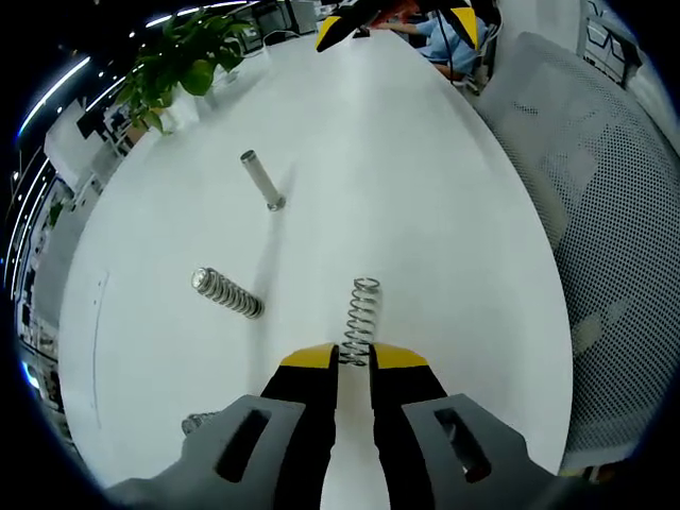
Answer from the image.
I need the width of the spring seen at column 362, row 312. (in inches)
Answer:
0.7 in
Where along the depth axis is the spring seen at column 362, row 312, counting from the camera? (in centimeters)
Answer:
13.5 cm
